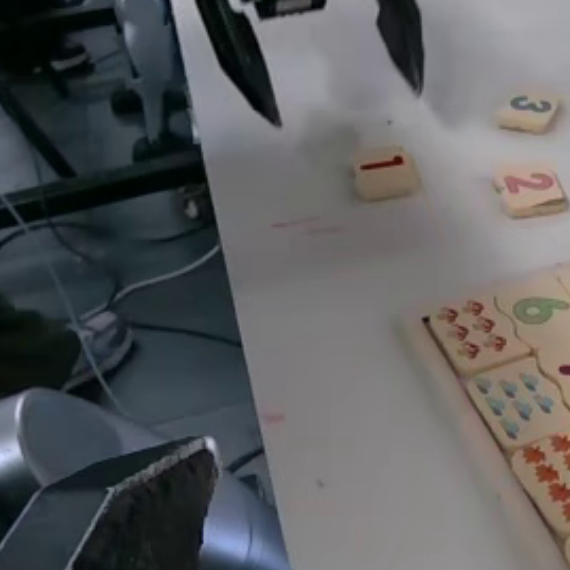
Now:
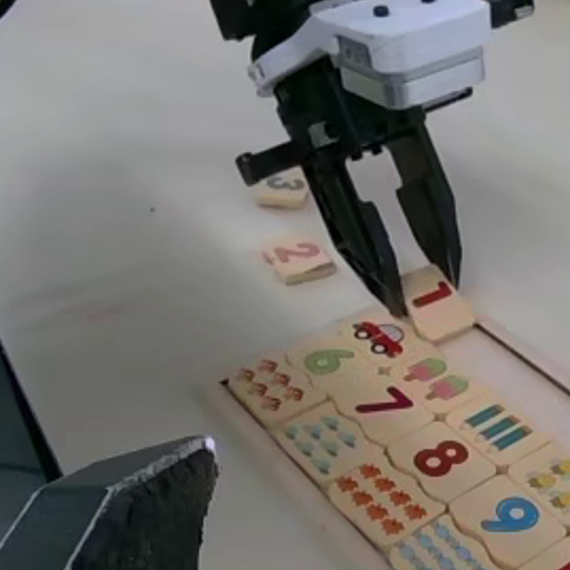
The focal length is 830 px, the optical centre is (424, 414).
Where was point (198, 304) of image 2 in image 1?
[416, 230]
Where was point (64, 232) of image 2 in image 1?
[300, 141]
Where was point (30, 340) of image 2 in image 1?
[248, 251]
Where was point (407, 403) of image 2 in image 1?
out of view
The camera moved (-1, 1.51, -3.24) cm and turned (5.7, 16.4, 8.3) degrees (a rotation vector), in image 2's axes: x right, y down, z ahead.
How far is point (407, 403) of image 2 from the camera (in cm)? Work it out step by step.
Match in image 1: out of view, so can't triangulate
Estimated depth ≈ 33.2 cm
